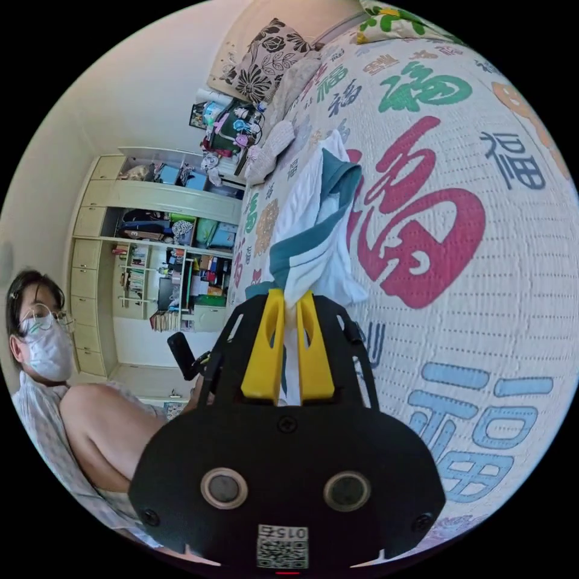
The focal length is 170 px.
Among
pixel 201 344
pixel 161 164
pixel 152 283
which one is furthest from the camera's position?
pixel 201 344

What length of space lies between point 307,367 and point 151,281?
319.5 centimetres

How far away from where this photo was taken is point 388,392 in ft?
0.431

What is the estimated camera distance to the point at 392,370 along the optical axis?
133mm

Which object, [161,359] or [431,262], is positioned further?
[161,359]

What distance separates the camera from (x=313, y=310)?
3.79 inches

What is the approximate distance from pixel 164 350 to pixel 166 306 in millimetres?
940

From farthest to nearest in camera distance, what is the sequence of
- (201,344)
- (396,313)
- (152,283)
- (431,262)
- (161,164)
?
1. (201,344)
2. (152,283)
3. (161,164)
4. (396,313)
5. (431,262)

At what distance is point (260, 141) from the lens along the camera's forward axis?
30.83 inches

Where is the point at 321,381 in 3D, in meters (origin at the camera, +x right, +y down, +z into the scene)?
(0.013, 0.035, 0.063)

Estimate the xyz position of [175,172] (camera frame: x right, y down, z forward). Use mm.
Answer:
(-1721, -1843, 1848)

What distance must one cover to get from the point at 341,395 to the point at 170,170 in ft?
10.355

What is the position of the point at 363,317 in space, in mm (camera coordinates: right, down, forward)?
(81, 25, 173)

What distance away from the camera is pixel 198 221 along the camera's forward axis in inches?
85.10

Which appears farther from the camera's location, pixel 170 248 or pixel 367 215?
pixel 170 248

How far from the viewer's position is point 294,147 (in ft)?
1.310

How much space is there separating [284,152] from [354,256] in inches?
20.48

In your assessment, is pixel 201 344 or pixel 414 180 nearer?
pixel 414 180

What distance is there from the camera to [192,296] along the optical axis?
245.8 cm

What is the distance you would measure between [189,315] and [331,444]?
2.767 metres

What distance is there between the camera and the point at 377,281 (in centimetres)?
16.0

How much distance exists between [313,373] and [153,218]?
9.608 feet

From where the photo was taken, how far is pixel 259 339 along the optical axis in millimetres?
80
